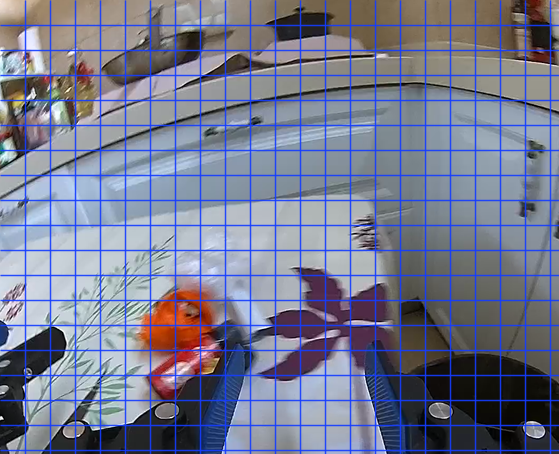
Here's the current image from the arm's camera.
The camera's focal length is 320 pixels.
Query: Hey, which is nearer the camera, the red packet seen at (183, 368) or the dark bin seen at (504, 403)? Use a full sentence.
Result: Comparing the red packet seen at (183, 368) with the dark bin seen at (504, 403), the nearer to the camera is the red packet.
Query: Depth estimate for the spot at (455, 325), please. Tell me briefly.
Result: The spot at (455, 325) sits 69 centimetres from the camera.
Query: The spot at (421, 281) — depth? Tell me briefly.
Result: The depth of the spot at (421, 281) is 87 centimetres.
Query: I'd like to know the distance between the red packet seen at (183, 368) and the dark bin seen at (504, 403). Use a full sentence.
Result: The direct distance between the red packet seen at (183, 368) and the dark bin seen at (504, 403) works out to 41 centimetres.
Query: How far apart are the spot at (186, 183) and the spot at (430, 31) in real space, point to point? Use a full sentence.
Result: The real-world distance between the spot at (186, 183) and the spot at (430, 31) is approximately 71 centimetres.
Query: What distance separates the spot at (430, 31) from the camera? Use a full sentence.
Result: The spot at (430, 31) lies at roughly 67 centimetres from the camera.
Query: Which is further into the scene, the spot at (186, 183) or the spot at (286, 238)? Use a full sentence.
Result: Between the spot at (186, 183) and the spot at (286, 238), the greater distance from the camera belongs to the spot at (186, 183).
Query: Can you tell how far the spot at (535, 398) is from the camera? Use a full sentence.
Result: The z-distance from the camera to the spot at (535, 398) is 27 centimetres.
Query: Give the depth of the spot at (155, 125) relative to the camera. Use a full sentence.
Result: In this image, the depth of the spot at (155, 125) is roughly 60 centimetres.
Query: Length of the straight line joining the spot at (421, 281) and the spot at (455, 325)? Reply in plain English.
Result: Straight-line distance, the spot at (421, 281) to the spot at (455, 325): 20 centimetres.
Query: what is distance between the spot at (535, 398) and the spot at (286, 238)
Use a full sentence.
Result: The spot at (535, 398) and the spot at (286, 238) are 38 centimetres apart.
